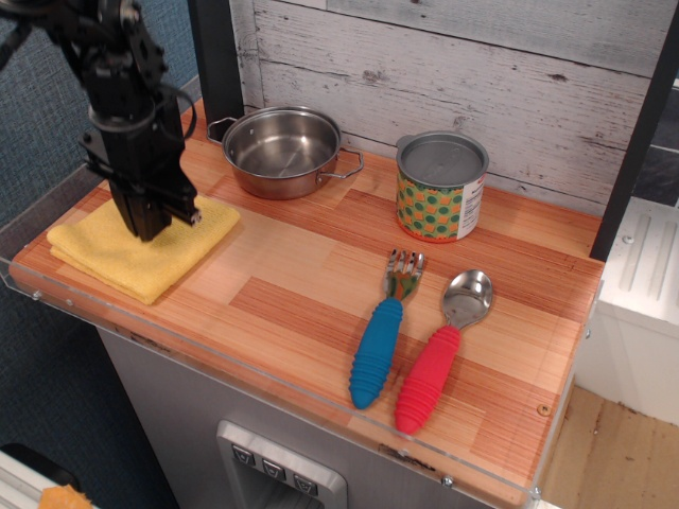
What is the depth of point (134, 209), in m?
0.476
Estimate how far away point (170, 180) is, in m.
0.430
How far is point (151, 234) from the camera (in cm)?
47.4
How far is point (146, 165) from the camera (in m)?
0.431
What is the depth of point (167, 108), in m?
0.422
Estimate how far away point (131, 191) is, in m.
0.463
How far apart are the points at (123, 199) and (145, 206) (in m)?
0.026
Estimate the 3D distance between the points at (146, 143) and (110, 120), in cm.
3.0
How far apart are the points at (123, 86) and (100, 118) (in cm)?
3.2
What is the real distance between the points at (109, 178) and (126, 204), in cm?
2.3
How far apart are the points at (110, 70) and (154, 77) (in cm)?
2.9
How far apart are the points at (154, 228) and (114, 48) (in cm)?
13.2
